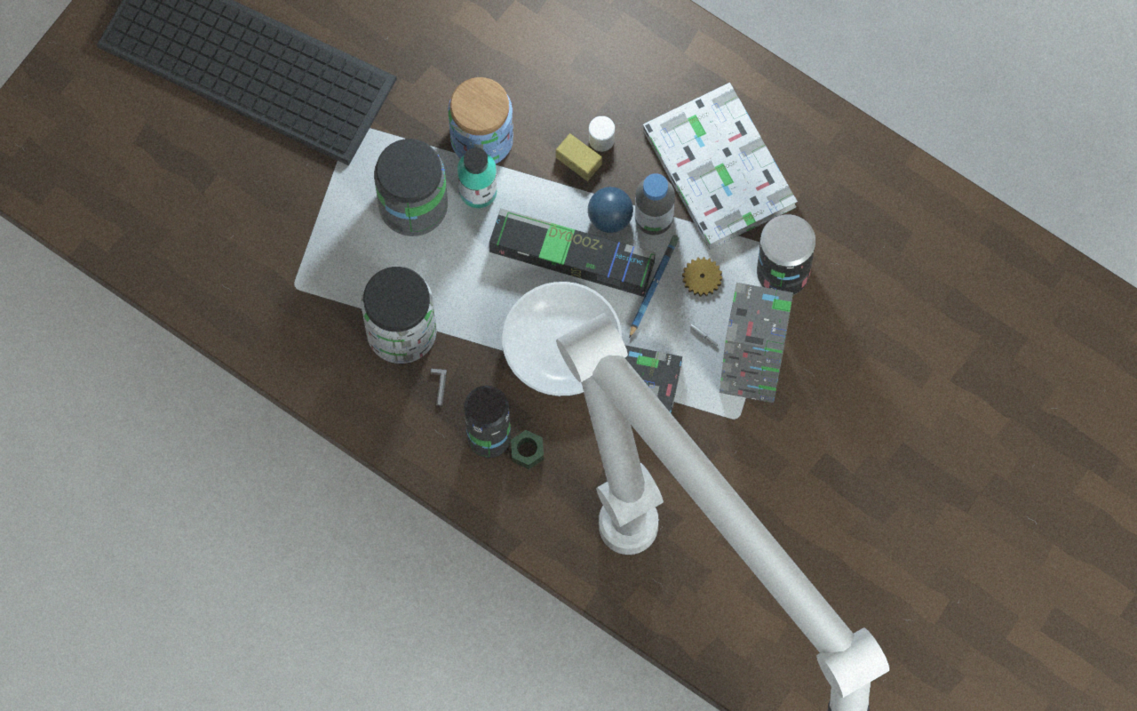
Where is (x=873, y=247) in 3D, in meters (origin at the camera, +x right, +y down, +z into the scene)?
(0.378, -0.134, 4.470)

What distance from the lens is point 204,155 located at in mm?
4512

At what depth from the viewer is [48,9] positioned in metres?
5.355

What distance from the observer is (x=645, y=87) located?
4537 mm

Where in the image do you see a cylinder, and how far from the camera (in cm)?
(601,133), 447.4 cm

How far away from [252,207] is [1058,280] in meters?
1.002

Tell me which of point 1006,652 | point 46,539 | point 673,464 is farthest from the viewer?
point 46,539

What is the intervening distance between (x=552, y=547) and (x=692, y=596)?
7.03 inches

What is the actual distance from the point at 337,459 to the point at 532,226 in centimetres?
81.2

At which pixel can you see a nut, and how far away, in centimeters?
(521, 440), 437.9 centimeters

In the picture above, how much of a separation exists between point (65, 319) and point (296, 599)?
0.539 metres

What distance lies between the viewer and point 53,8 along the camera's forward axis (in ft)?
17.569

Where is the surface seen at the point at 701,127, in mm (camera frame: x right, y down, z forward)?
(165, -284, 4497)

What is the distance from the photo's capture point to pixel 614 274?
14.510 ft

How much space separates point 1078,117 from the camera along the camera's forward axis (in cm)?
529.3

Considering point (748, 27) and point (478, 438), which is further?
point (748, 27)

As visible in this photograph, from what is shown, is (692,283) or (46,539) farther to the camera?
(46,539)

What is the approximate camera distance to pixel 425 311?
4.310 metres

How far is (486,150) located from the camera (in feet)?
14.591
